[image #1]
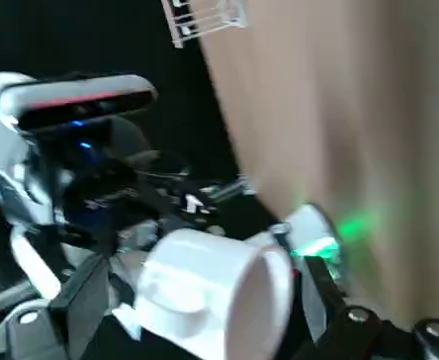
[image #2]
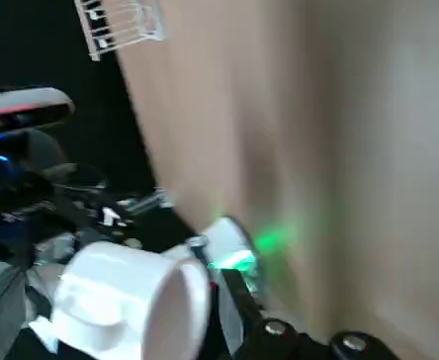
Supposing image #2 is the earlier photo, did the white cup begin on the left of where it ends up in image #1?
Yes
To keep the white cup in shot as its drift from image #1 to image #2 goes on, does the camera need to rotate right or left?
Left
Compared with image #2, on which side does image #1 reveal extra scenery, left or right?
Left
